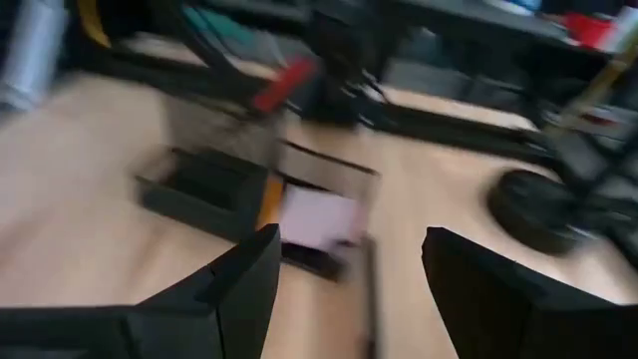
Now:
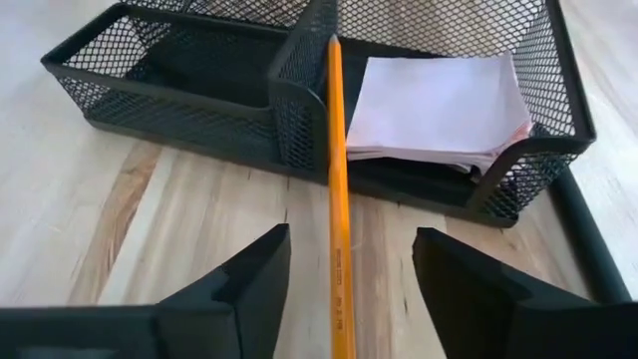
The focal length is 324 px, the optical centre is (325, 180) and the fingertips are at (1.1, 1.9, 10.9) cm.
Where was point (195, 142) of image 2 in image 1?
[193, 221]
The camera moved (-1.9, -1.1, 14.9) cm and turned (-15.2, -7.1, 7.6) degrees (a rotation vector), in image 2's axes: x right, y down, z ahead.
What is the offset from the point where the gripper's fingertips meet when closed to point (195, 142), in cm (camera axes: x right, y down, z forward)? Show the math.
Match in image 1: (193, 221)
Lens distortion: small
Without the rotation = (193, 221) rotated by (15.2, 7.1, -7.6) degrees = (239, 149)
Disparity in x = 239 - 195 = 44 px
Pixels from centre = 239 - 325 = -86 px
Depth = (focal length * move right - pixels from centre * move ahead) / disparity = (324 * (-1.9) - (-86) * 14.9) / 44 = (-615.6 - (-1281.4)) / 44 = 665.8 / 44 = 15.1 cm
Right of the camera = (x - centre x) * depth / focal length = (195 - 325) * 15.1 / 324 = -6.1 cm
Down from the camera = (y - centre y) * depth / focal length = (142 - 180) * 15.1 / 324 = -1.8 cm
From the fingertips = (right, down, depth) - fingertips = (-6.1, -1.8, 15.1) - (1.1, 1.9, 10.9) = (-7.2, -3.7, 4.2) cm
Between the fingers? no
